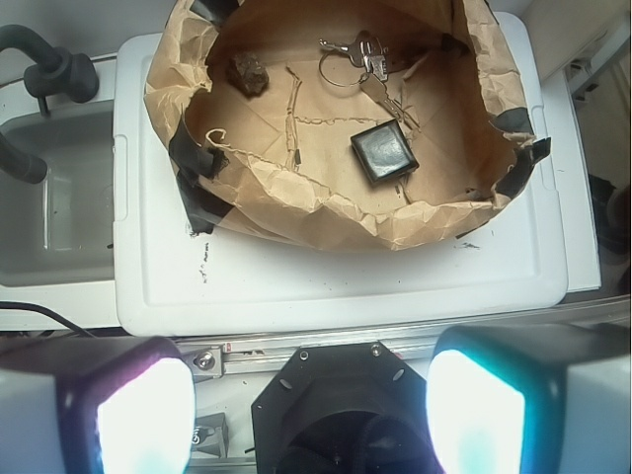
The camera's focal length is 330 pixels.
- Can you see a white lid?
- Yes
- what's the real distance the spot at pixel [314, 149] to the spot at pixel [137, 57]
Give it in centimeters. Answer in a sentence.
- Measured in 3D, the distance from the spot at pixel [314, 149] to the spot at pixel [137, 57] is 20.5 centimetres.
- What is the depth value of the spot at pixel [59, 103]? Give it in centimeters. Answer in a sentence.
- Looking through the camera, the spot at pixel [59, 103] is about 32.4 centimetres away.
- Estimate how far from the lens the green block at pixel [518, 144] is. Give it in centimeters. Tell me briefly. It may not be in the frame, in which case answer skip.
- skip
